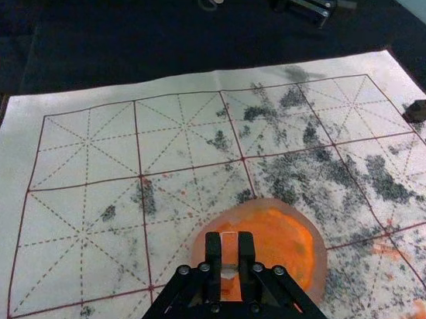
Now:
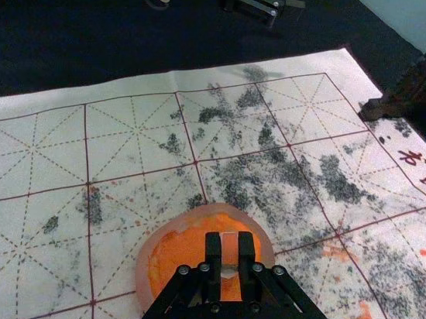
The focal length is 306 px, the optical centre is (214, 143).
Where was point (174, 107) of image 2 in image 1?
[219, 105]
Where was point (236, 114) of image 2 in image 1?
[280, 114]
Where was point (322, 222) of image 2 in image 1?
[371, 221]
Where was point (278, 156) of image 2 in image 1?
[323, 154]
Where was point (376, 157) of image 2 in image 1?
[422, 158]
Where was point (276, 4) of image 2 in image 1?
[327, 5]
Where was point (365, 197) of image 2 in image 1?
[413, 197]
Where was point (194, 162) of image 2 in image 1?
[242, 159]
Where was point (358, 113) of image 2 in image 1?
[402, 114]
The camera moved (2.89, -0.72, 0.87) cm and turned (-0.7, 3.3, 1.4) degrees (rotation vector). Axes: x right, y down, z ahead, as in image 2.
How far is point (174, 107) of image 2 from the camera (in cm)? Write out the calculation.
Same point in image 1: (219, 105)
Lens distortion: small
Corrected for the turn = (219, 105) rotated by (0.7, -3.3, -1.4) degrees = (200, 101)
Disparity in x = 200 - 174 = 26 px
Pixels from centre = 200 - 214 = -14 px
Depth = (focal length · move right - pixels from centre · move ahead) / disparity = (306 · 2.89 - (-14) · 0.87) / 26 = (884.34 - (-12.18)) / 26 = 896.52 / 26 = 34.5 cm
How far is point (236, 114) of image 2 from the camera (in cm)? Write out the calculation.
Same point in image 1: (280, 114)
Lens distortion: small
Corrected for the turn = (280, 114) rotated by (0.7, -3.3, -1.4) degrees = (261, 109)
Disparity in x = 261 - 236 = 25 px
Pixels from centre = 261 - 214 = 47 px
Depth = (focal length · move right - pixels from centre · move ahead) / disparity = (306 · 2.89 - 47 · 0.87) / 25 = (884.34 - 40.89) / 25 = 843.45 / 25 = 33.7 cm
